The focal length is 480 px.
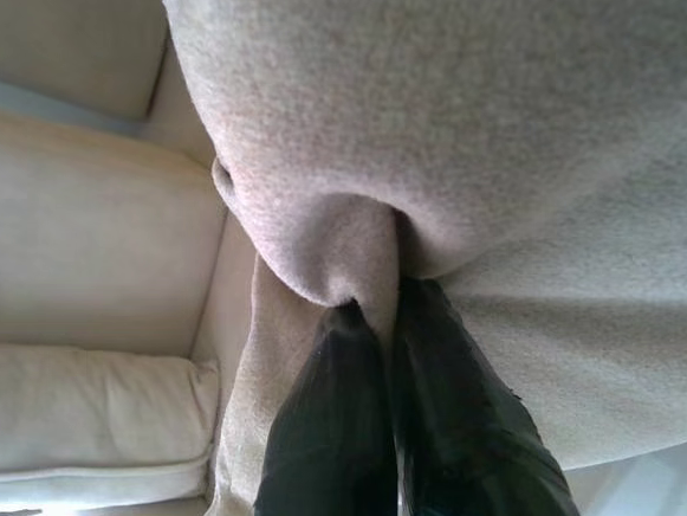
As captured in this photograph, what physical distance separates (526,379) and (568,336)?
0.055 feet

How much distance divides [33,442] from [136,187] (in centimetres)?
40.0

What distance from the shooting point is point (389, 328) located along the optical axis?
70 millimetres

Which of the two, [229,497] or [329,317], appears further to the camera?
[229,497]

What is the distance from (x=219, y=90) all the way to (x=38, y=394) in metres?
0.773

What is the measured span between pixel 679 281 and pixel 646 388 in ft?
0.132

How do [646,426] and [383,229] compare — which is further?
[646,426]

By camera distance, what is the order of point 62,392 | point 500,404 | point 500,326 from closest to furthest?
point 500,404 < point 500,326 < point 62,392

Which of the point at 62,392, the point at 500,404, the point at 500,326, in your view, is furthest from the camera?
the point at 62,392

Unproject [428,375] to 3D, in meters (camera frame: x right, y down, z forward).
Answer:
(0.011, 0.016, 0.064)

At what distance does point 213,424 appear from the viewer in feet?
2.578

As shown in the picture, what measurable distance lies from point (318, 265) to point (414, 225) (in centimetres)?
1.7

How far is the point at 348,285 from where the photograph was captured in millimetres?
73

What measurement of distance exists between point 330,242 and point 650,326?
72 millimetres

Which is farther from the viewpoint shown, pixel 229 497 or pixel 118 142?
pixel 118 142

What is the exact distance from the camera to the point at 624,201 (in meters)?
0.068

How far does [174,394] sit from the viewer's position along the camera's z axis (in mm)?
753

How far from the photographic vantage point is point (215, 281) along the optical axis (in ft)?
2.717

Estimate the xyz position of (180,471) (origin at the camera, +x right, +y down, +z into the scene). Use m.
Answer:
(-0.268, 0.350, 0.771)

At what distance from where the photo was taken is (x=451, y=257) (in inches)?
2.96

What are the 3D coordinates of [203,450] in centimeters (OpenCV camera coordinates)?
(-23.3, 32.1, 78.7)

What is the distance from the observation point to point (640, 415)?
11.9cm

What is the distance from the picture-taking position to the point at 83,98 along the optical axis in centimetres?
91.4
